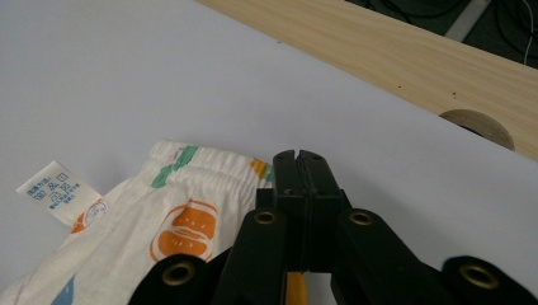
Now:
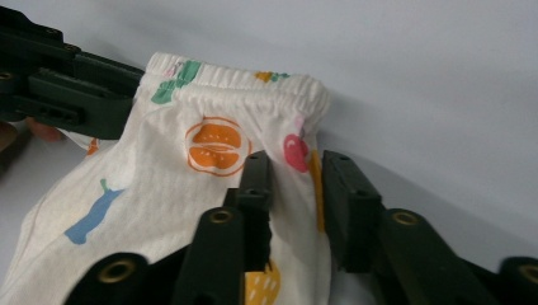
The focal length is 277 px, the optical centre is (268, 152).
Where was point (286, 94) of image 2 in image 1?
hidden
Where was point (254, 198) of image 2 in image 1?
on the gripper
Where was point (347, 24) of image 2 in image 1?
[332, 130]
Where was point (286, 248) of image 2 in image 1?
out of view
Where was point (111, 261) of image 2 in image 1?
on the gripper
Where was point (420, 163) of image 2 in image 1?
hidden
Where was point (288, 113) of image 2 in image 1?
hidden
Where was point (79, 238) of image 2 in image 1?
out of view
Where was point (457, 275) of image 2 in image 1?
on the gripper
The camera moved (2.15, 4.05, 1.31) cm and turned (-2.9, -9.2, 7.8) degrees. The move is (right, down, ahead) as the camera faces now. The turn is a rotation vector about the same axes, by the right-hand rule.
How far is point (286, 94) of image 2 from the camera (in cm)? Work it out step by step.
In image 1: hidden, so can't triangulate
Depth by eye ~ 9.1 cm
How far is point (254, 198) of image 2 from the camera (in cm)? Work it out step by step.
In image 1: it moves with the camera, so can't triangulate
Depth by eye ~ 6.9 cm
